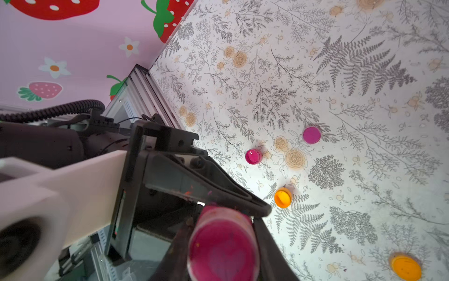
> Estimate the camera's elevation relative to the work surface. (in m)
It's 0.363 m up.
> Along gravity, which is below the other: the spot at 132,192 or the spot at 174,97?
It's the spot at 174,97.
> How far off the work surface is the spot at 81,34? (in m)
It's 0.167 m up.
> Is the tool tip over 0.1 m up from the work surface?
Yes
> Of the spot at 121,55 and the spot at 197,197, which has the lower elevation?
The spot at 121,55 is lower.
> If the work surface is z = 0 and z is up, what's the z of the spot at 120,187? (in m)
Its height is 0.292 m.
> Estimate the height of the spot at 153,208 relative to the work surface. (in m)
Its height is 0.278 m.
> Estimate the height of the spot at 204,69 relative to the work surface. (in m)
Its height is 0.000 m.
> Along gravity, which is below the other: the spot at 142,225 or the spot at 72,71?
It's the spot at 72,71.
